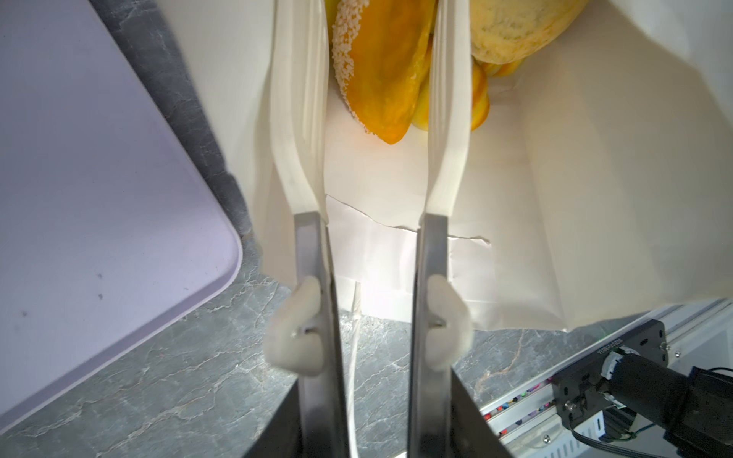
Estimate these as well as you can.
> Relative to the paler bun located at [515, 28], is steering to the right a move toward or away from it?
toward
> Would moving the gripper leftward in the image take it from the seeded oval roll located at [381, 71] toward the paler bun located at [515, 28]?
no
